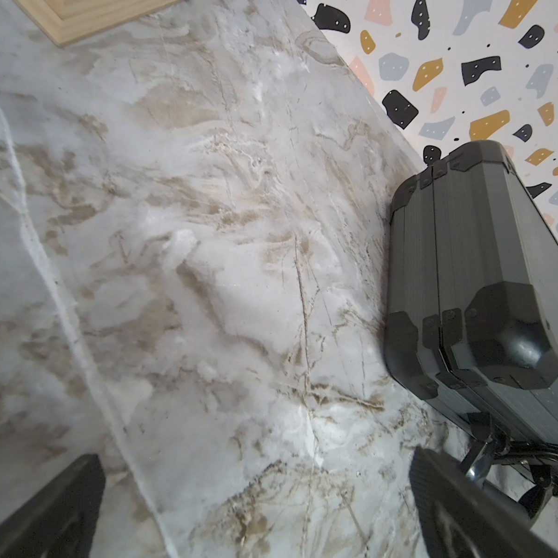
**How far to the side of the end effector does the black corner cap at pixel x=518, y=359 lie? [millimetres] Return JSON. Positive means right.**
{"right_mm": 152}

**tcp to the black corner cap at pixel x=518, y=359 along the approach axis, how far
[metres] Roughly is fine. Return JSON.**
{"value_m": 0.08}

